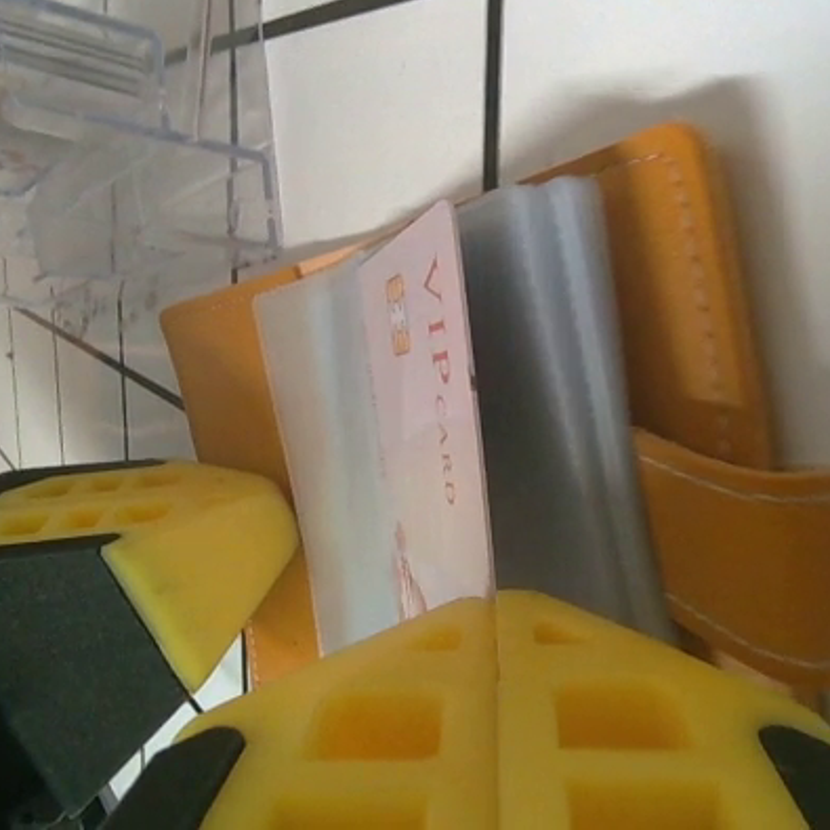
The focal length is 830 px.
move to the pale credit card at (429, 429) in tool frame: left: 0.3 in; up: 0.6 in; forward: 0.7 in
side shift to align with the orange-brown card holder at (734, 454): right: 1.1 in
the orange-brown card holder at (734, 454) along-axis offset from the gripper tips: 0.4 in
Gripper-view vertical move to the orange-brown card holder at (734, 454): up
